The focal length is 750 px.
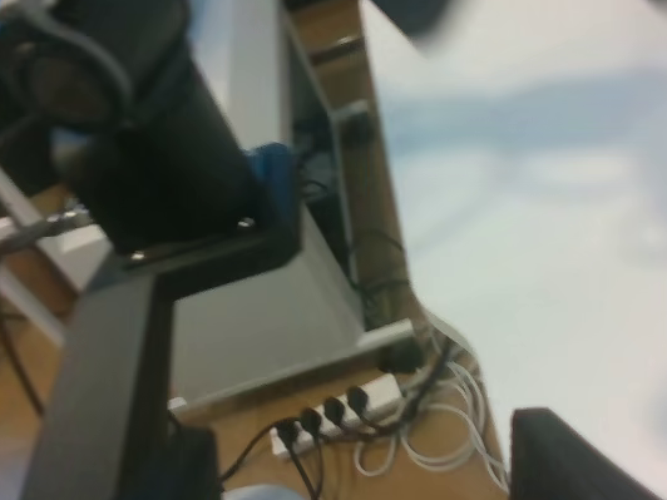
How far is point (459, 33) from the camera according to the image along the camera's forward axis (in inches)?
23.27

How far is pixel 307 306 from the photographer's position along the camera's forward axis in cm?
105.7

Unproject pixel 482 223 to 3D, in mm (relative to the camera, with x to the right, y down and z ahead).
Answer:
(84, -15, 426)

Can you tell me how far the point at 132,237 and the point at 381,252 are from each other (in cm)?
96.7

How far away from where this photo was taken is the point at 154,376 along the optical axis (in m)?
0.386

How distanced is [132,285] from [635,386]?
0.258m

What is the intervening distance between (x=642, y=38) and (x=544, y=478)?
0.473m

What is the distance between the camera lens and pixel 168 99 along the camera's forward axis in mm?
352

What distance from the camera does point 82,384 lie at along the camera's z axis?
1.275ft

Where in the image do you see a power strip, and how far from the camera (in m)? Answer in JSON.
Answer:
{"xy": [327, 414], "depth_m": 1.091}

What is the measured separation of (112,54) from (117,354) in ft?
0.506

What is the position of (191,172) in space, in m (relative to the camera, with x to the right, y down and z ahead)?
(-0.072, -0.039, 0.384)

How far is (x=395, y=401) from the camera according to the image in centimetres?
108.6

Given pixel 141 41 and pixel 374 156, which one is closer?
pixel 141 41

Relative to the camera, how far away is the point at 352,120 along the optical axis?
5.296 ft

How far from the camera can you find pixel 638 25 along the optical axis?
1.698ft

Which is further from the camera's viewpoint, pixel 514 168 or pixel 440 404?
pixel 440 404

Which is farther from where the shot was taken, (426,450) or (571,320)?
(426,450)
